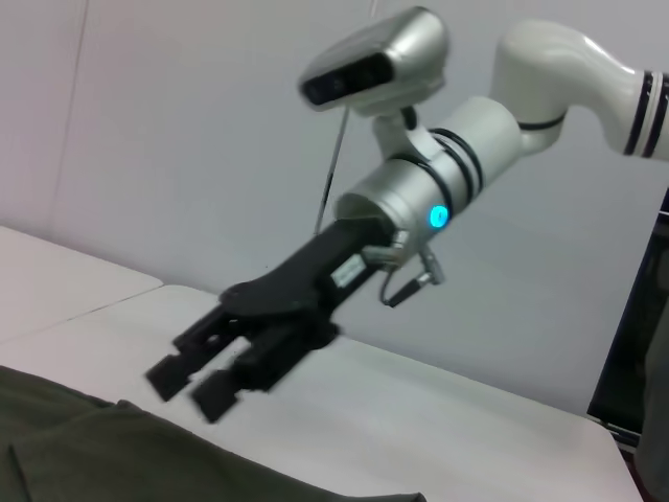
Find the depth of the spot at pixel (376, 462). Give it in centimetres. Leave out the unit.
52.8
Give me the range from the camera to the spot at pixel (33, 39). Give it in centimetres. Leave out the unit.
86.5
quick q: the spot at pixel (130, 424) farther from cam than the spot at pixel (445, 472)? Answer yes or no.
No.
What's the spatial distance between the spot at pixel (371, 480) and the spot at pixel (102, 127)? Give it in centimetres. Leave out the unit.
60.6
